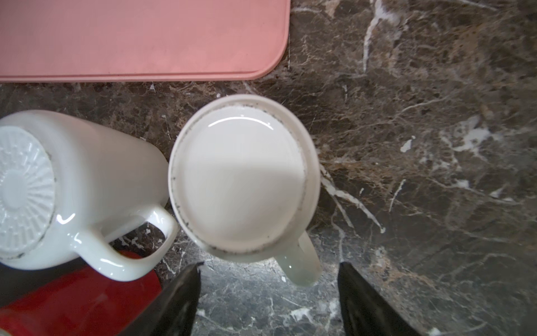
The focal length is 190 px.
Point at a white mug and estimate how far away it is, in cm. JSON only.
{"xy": [84, 183], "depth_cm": 10.7}
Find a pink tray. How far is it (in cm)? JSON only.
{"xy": [66, 40], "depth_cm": 20.8}
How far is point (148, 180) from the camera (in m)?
0.16
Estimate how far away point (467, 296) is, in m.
0.14
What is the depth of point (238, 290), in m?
0.17
